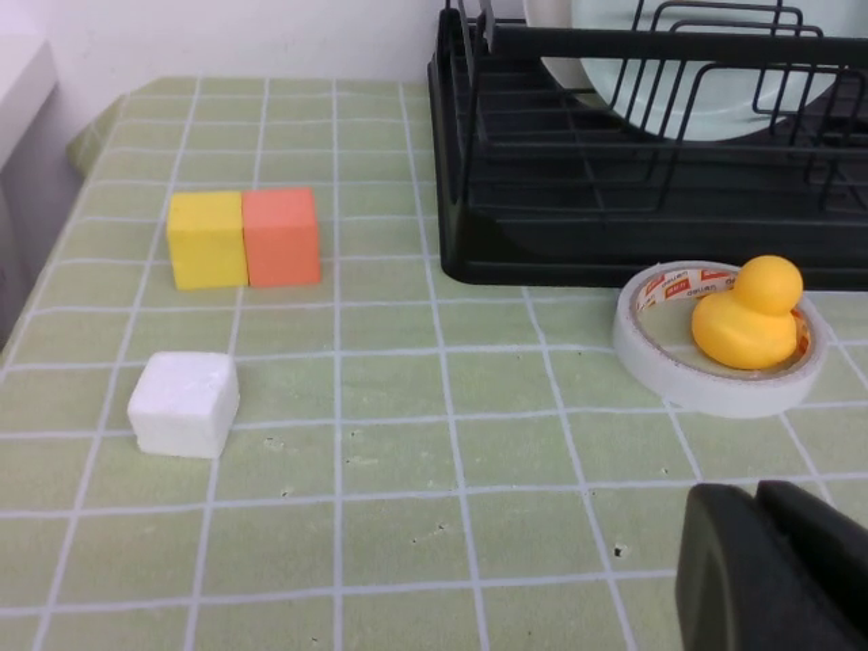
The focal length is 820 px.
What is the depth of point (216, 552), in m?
0.306
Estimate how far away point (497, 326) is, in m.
0.420
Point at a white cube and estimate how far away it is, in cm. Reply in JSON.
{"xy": [185, 402], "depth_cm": 33.4}
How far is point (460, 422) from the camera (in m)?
0.364
